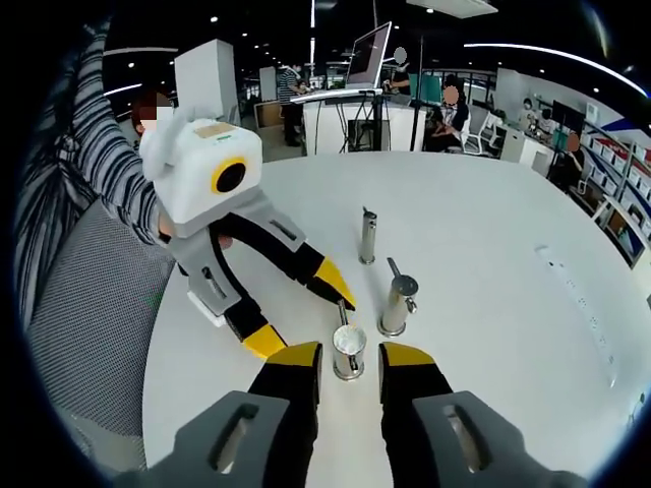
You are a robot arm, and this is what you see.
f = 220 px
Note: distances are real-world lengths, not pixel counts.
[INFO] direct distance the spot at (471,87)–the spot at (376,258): 569 centimeters
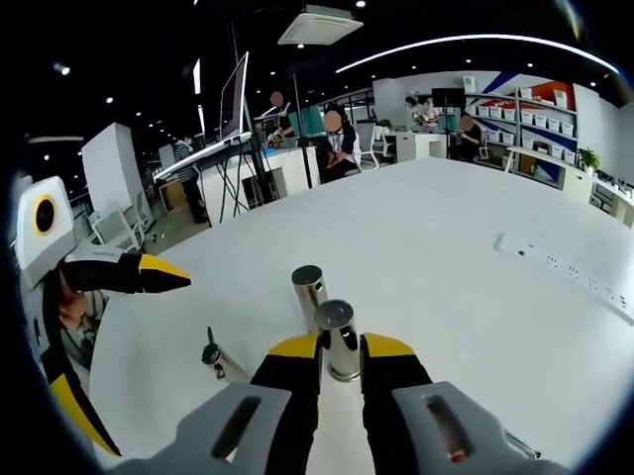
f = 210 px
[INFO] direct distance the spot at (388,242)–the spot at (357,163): 217 centimeters
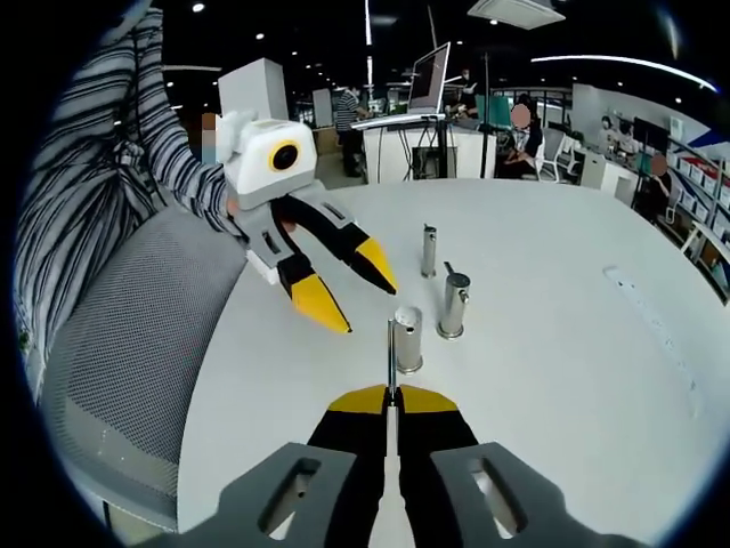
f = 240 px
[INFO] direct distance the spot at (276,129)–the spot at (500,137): 252 centimeters
